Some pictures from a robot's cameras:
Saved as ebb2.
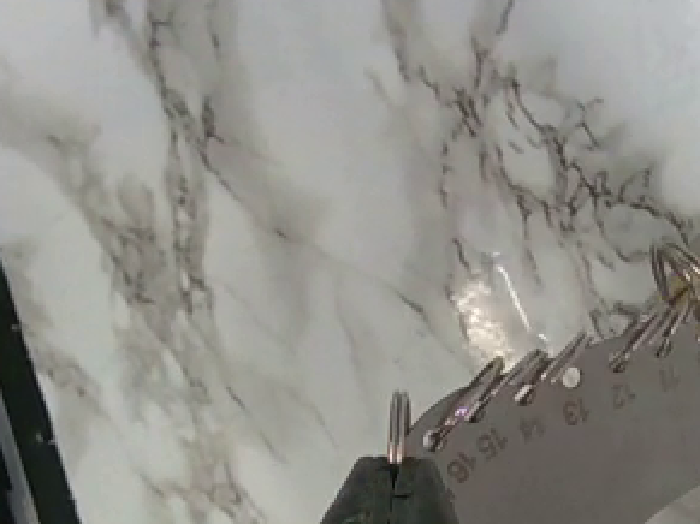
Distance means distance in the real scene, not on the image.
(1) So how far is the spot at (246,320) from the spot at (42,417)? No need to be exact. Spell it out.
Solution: Nine centimetres.
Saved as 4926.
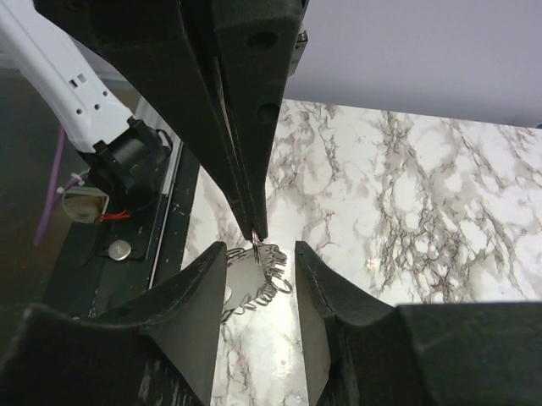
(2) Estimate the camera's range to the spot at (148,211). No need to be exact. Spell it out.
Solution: Forty-nine centimetres.
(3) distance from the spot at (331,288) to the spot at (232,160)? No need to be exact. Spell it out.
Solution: Six centimetres.
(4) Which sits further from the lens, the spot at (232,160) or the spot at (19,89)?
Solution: The spot at (19,89).
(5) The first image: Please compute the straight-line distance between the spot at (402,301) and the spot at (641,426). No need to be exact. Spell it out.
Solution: Twelve centimetres.
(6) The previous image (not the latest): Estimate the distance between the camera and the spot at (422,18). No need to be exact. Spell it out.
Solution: Twenty-nine centimetres.
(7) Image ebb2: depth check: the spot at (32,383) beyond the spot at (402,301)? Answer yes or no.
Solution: Yes.
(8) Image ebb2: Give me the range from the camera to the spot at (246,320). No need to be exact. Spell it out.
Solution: Thirty-one centimetres.
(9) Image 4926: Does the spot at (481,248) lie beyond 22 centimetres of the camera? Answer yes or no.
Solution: Yes.
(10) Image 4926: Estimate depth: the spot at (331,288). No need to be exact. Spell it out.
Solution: Nine centimetres.
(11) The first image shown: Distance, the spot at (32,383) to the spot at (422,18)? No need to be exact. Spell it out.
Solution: Nineteen centimetres.
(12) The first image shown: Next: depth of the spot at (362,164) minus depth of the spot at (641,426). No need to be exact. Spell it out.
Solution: Thirteen centimetres.
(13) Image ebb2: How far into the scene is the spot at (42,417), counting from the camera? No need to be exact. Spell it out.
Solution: Thirty-four centimetres.
